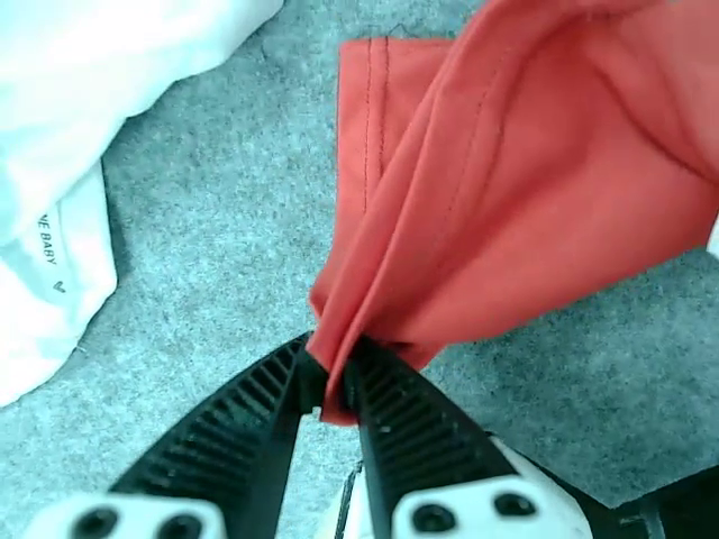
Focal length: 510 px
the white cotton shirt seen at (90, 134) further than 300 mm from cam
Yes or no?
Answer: no
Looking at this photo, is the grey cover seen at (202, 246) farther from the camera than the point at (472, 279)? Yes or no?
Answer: yes
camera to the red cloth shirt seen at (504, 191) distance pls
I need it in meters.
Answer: ~0.140 m
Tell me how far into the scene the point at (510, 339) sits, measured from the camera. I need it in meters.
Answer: ~0.206 m
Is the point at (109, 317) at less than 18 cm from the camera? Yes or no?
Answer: no
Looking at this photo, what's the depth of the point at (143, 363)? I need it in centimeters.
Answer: ~23.1 cm
